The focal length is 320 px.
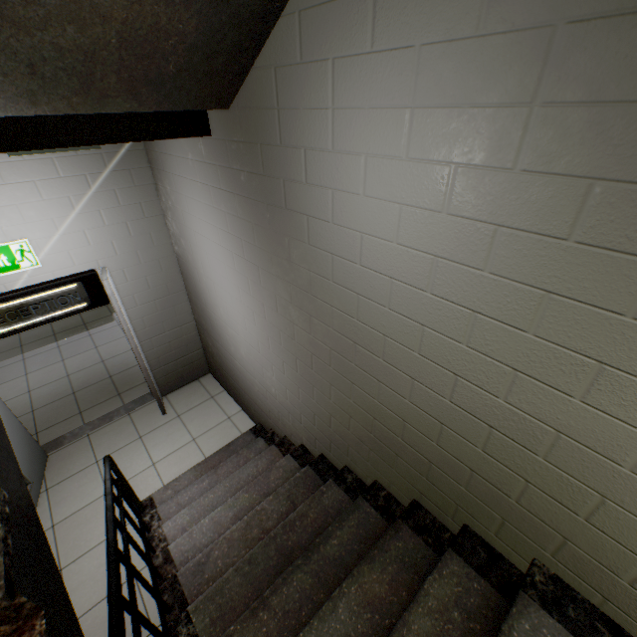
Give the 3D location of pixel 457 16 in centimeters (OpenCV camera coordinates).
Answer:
(40, -87, 92)

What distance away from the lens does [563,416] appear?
113cm

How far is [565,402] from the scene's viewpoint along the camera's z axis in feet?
3.63

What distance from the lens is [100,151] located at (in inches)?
121

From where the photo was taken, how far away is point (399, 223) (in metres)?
1.33

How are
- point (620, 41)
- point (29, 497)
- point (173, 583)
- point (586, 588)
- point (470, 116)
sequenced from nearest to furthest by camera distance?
point (620, 41) < point (470, 116) < point (29, 497) < point (586, 588) < point (173, 583)

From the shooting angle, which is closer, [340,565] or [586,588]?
[586,588]

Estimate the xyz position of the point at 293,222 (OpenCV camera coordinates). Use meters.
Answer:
(-0.15, -0.57, 1.88)

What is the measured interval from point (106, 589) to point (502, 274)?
3971 millimetres

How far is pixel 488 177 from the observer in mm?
1016

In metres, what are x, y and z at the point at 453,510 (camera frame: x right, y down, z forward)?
(0.76, 1.08, 1.80)

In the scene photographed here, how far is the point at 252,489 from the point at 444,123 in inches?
117

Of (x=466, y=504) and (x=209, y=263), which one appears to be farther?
(x=209, y=263)

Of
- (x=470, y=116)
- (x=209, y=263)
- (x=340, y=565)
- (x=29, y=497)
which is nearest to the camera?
(x=470, y=116)

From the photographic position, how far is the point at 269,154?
1.81 m

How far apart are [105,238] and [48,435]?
9.21 feet

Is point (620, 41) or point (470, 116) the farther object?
point (470, 116)

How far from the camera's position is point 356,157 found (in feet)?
4.48

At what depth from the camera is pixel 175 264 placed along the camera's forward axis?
4.01 m

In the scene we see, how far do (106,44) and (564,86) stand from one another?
154cm

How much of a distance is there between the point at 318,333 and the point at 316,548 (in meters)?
1.34

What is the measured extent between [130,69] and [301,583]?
2729 millimetres

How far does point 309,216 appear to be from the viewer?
1754mm
